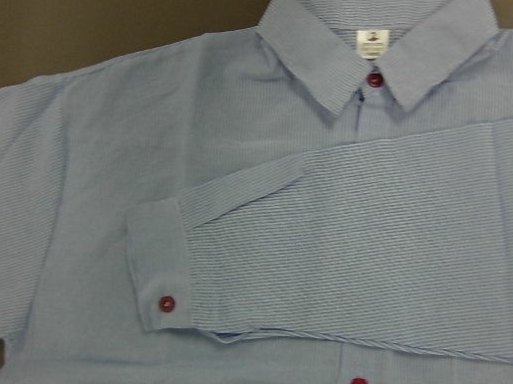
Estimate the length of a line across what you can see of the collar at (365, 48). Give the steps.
Real span ≈ 16.4 cm
Edge pixels: (275, 51), (482, 45)
Span in pixels = √((482 - 275)² + (51 - 45)²) = 207 px
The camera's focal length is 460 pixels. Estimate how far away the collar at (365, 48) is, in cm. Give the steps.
Depth = focal length × real span / span in pixels = 460 × 16.4 / 207 = 36.4 cm
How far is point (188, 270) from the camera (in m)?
0.365
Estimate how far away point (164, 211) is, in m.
0.375
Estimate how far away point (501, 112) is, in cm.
36.4
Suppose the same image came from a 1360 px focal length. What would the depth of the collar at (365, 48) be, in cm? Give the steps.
Depth = focal length × real span / span in pixels = 1360 × 16.4 / 207 = 107.7 cm
